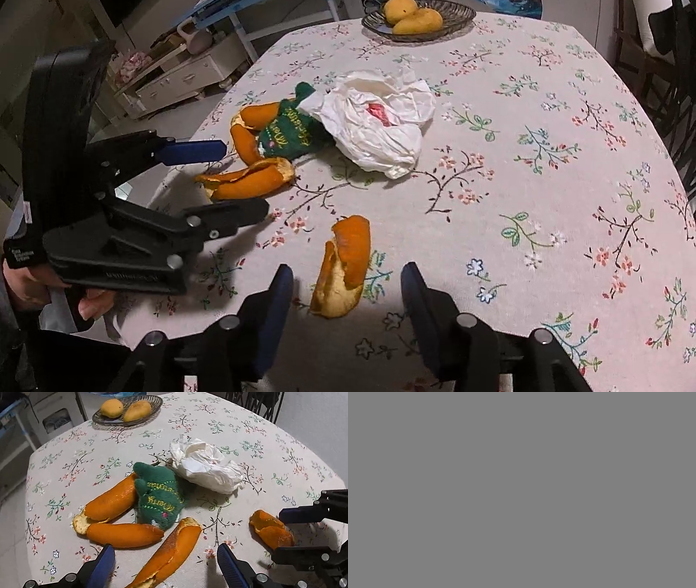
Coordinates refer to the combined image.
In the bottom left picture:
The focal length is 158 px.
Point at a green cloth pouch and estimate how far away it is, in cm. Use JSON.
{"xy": [158, 497], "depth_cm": 13.3}
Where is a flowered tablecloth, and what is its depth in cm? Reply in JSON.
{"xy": [255, 423], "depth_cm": 25.9}
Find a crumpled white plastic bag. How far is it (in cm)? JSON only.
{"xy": [207, 466], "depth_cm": 12.3}
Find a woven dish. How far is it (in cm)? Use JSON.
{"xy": [156, 401], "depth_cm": 29.9}
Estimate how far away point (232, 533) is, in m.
0.138
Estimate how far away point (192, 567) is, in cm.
12.3
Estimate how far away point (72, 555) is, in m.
0.131
